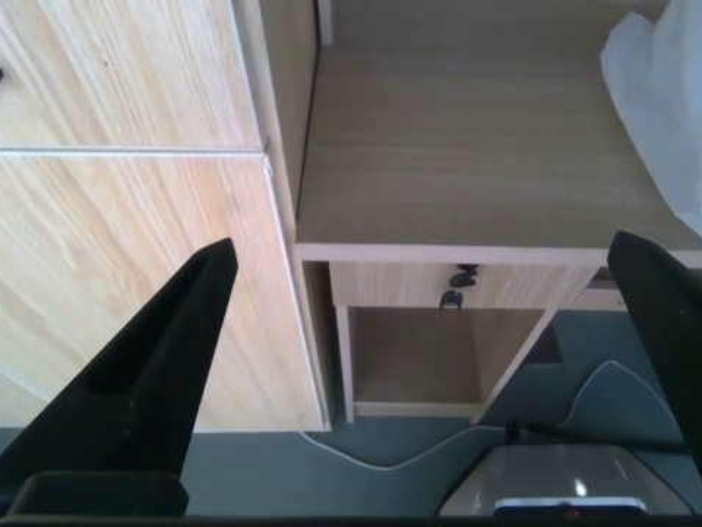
(1) Say the depth of pixel (231, 226). Measure in cm. Round it.
Solution: In this image, the depth of pixel (231, 226) is roughly 45 cm.
(2) In this picture, how far from the camera is pixel (326, 125)? Measure in cm. Round it.
Solution: Pixel (326, 125) lies at roughly 57 cm from the camera.
(3) Give me the depth of pixel (525, 157). Measure in cm. Round it.
Solution: From where the picture was taken, pixel (525, 157) is about 54 cm away.
(4) Looking at this photo, is pixel (572, 374) farther from the camera than pixel (321, 346)? (yes/no)
Solution: yes
(5) Does pixel (369, 172) appear closer to the camera than pixel (148, 384) in this picture? (yes/no)
Solution: no
(6) Please determine how far apart pixel (231, 226) and pixel (572, 374) are. Measure in cm. Round it.
Solution: A straight line from pixel (231, 226) to pixel (572, 374) would be 99 cm long.
(7) What's the 3D distance pixel (326, 125) to pixel (321, 346)? Measure in cm. Round it.
Solution: Taking depth into account, pixel (326, 125) and pixel (321, 346) are 31 cm apart.
(8) How far from pixel (525, 157) is pixel (148, 384)? Measure in cm. Round it.
Solution: distance from pixel (148, 384) to pixel (525, 157) is roughly 53 cm
